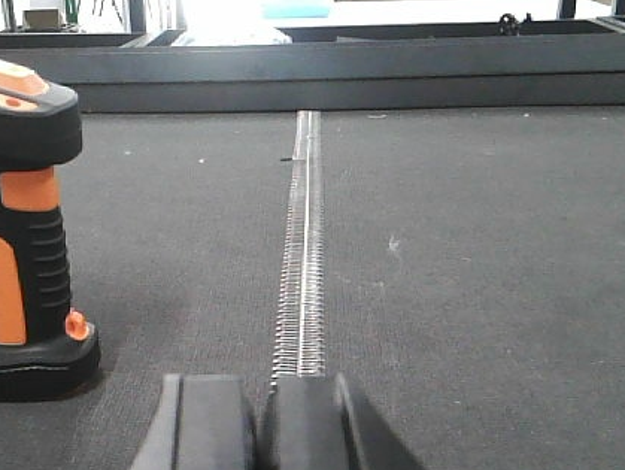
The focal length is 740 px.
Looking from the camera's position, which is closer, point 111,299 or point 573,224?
point 111,299

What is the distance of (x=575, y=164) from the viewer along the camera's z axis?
2.442 ft

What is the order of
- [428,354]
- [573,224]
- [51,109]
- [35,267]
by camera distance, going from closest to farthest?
1. [51,109]
2. [35,267]
3. [428,354]
4. [573,224]

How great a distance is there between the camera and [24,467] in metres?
0.341

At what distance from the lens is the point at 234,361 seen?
423 millimetres

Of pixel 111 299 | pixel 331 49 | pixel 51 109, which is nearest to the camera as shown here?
pixel 51 109

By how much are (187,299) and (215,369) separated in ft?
0.289

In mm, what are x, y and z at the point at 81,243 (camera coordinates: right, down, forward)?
(-183, 7, 577)

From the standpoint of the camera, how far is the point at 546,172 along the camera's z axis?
72.3cm

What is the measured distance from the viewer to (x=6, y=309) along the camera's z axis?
0.379 metres

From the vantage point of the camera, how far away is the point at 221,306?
484mm

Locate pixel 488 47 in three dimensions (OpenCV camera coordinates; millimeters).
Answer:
(216, -232, 932)

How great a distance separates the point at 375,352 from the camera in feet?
1.421

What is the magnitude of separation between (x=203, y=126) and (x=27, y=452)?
606 mm

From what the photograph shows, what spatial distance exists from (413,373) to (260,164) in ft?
1.286

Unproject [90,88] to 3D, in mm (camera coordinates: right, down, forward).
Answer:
(-294, -194, 961)

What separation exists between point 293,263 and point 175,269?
0.087 m

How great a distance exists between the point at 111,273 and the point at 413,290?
0.215m

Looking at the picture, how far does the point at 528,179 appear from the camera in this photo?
2.317 feet

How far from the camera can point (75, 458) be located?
13.65 inches

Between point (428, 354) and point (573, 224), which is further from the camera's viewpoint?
point (573, 224)

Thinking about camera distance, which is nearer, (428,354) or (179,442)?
(179,442)

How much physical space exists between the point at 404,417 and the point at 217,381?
288mm
